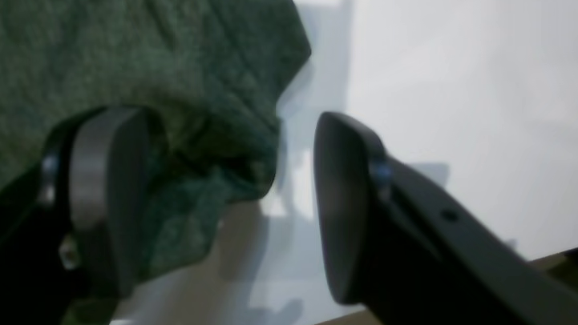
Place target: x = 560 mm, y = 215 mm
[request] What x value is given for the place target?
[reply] The x value for the place target is 560 mm.
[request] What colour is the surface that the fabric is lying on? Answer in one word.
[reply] White
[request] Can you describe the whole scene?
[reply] A piece of dark green fabric lies bunched up on the left side of a smooth white surface. Two blurry dark gripper fingers reach in from the bottom of the view, one over the cloth and one over the bare surface. The white surface ends at the lower right, where a light brown strip and a darker area can be seen.
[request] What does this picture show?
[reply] It shows a close-up of crumpled dark green cloth on a white surface, with two dark gripper fingers in the foreground.
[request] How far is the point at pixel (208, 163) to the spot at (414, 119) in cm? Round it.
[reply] Roughly 6 centimeters in a straight line.
